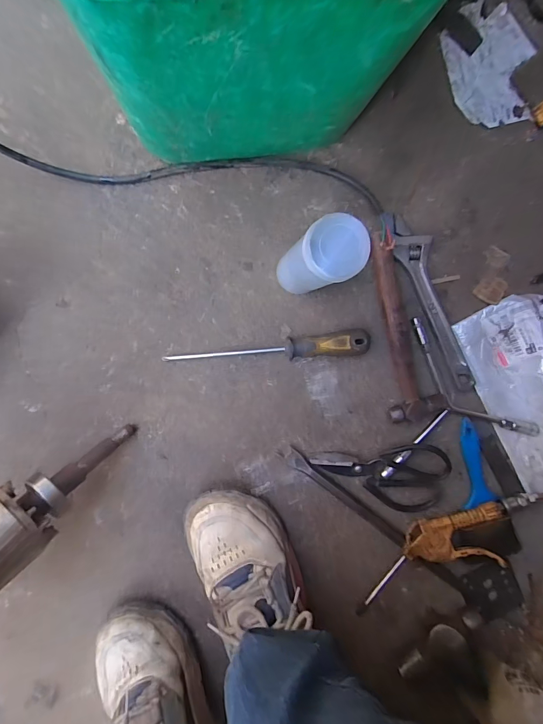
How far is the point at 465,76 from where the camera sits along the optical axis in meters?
0.48

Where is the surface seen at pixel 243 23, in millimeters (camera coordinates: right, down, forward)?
(-18, -215, 240)

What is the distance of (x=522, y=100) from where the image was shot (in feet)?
1.62

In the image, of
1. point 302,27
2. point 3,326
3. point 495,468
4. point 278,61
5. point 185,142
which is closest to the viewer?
point 302,27

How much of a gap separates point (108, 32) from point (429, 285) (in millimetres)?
406

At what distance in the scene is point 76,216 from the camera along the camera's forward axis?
0.43 meters

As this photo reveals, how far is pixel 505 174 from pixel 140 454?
0.60 m

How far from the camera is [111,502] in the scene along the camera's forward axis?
0.46 m

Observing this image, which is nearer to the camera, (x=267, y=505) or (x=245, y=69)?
(x=245, y=69)

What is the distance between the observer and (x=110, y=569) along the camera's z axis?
0.47 metres

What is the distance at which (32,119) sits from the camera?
1.387ft

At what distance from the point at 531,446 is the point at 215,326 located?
44.8 cm

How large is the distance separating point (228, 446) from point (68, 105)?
439mm

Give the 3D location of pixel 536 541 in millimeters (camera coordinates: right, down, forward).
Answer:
(380, 256, 539)

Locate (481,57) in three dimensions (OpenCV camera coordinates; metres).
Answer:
(0.270, -0.392, 0.484)

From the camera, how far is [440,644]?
497mm

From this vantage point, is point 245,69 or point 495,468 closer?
point 245,69

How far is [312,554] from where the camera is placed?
19.93 inches

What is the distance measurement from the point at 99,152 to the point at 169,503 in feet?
1.40

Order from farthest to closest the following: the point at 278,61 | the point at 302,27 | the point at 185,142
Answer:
the point at 185,142 > the point at 278,61 > the point at 302,27

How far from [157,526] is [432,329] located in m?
0.43

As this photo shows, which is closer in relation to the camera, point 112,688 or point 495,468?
point 112,688

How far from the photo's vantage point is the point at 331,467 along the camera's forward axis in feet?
1.62
